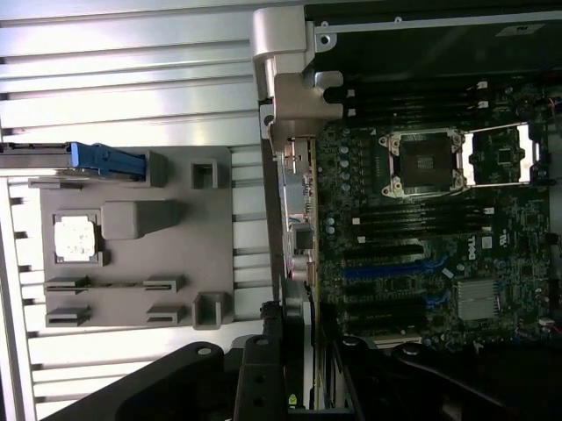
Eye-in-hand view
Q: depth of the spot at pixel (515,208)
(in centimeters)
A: 38.9 cm
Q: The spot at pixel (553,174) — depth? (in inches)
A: 15.3 in
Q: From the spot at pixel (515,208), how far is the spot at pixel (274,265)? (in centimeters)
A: 28.1 cm
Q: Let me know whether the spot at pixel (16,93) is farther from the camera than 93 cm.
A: no
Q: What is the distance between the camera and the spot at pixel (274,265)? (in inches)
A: 15.3 in
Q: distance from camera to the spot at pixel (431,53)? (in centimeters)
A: 29.7 cm
